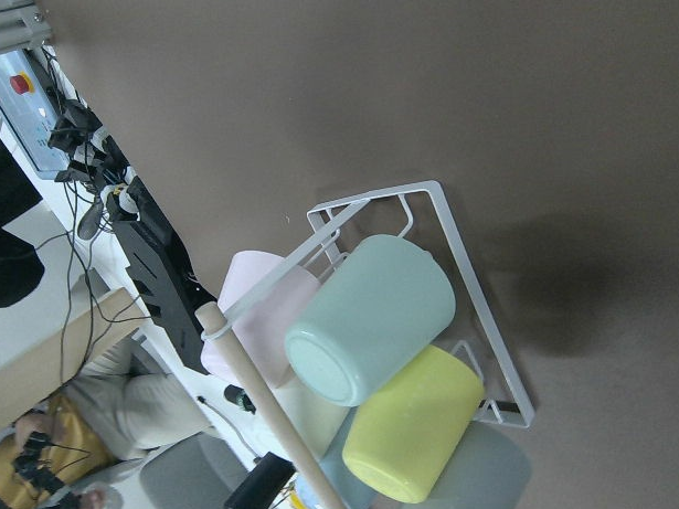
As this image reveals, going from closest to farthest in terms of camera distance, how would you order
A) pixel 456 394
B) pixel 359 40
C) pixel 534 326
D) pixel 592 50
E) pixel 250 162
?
pixel 592 50 < pixel 456 394 < pixel 359 40 < pixel 534 326 < pixel 250 162

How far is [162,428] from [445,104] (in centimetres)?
143.3

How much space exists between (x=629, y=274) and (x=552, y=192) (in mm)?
69

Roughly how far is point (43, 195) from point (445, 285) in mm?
1156

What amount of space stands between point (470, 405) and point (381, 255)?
118 millimetres

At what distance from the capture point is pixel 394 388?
0.319 m

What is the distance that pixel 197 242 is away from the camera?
0.624 m

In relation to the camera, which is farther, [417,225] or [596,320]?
[417,225]

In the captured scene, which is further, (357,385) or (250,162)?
(250,162)

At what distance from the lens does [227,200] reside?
0.535 meters

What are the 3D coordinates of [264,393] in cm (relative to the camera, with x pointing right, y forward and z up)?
(-4.6, 31.4, -8.5)

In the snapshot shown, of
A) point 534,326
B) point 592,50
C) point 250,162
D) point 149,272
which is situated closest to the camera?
point 592,50

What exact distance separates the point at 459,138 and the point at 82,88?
0.470 m

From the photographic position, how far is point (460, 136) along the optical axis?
332 mm

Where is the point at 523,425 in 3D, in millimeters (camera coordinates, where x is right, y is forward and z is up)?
(154, 427, -143)

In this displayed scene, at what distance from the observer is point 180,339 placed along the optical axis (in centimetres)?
77.0

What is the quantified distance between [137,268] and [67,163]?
318 mm

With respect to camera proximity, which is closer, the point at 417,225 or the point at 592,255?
the point at 592,255

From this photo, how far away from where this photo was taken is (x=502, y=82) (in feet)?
0.975

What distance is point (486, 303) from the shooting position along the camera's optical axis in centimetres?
39.4

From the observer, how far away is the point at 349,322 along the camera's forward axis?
26.3 centimetres

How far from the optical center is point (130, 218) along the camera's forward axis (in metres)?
0.763

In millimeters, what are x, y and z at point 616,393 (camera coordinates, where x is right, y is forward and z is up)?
(200, 367, -100)
